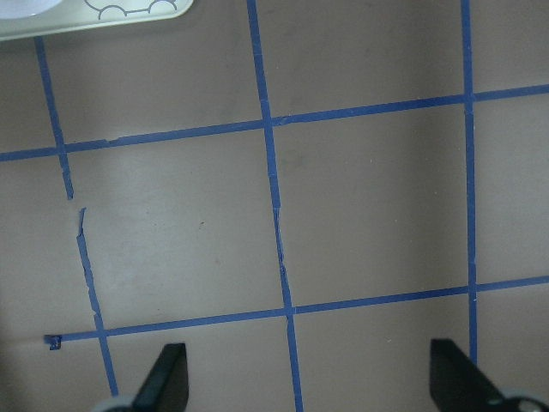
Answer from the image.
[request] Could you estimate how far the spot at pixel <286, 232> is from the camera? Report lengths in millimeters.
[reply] Approximately 494 mm
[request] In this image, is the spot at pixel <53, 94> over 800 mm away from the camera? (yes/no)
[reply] No
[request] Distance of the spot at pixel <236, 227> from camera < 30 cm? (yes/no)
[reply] No
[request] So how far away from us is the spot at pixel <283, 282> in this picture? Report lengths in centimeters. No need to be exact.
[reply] Approximately 51 cm
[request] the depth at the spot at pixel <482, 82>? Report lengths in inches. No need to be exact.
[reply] Approximately 18 in
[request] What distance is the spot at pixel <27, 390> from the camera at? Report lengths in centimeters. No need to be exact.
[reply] Approximately 53 cm
